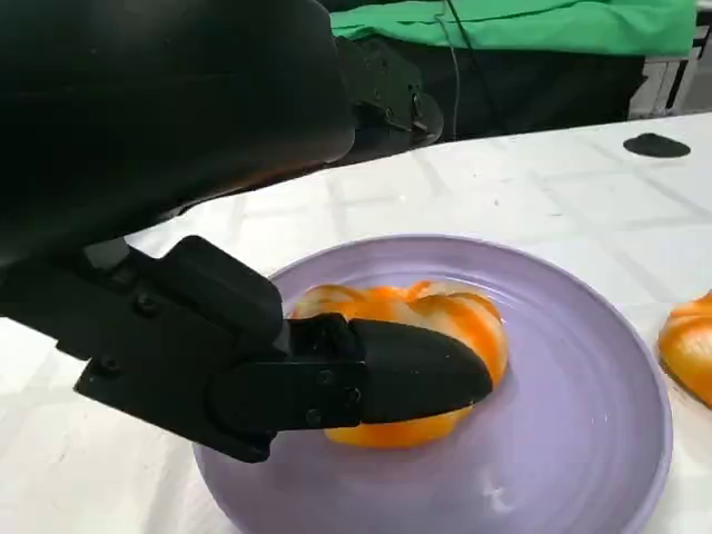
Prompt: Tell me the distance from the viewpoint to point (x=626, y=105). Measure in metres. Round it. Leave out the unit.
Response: 0.65

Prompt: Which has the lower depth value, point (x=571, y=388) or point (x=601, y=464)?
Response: point (x=601, y=464)

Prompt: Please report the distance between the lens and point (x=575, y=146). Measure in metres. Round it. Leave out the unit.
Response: 0.45

